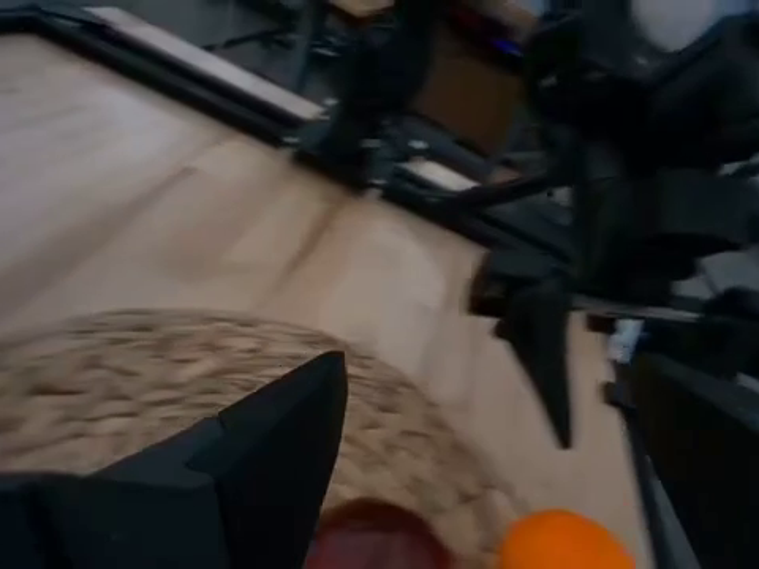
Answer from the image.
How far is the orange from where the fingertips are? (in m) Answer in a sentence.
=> The orange is located 0.179m from the end effector's fingertips.
